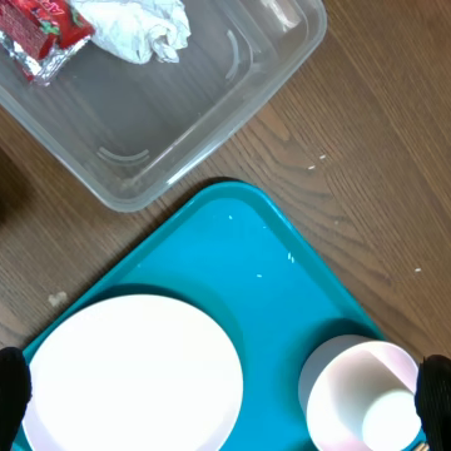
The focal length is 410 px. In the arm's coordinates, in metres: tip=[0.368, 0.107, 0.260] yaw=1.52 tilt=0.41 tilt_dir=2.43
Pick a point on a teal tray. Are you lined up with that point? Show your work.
Teal tray: pixel (227, 258)
Spot straight below the gripper: (144, 225)
Gap right in the picture: about 0.073 m
Gap up in the picture: about -0.032 m
Picture right, in the arm's axes = (cos(yaw), sin(yaw)) = (cos(1.52), sin(1.52)) = (0.051, 0.999)
Picture up, in the arm's axes = (-sin(yaw), cos(yaw)) = (-0.999, 0.051)
Move = gap right * picture right + gap up * picture up = 0.073 * (0.051, 0.999) + (-0.032) * (-0.999, 0.051) = (0.036, 0.071) m
Target = tip + move = (0.368, 0.107) + (0.036, 0.071) = (0.404, 0.178) m
Distance to move = sqrt(0.036^2 + 0.071^2) = 0.080 m
Lined up (within 0.02 m)? 0.080 >= 0.02, so no
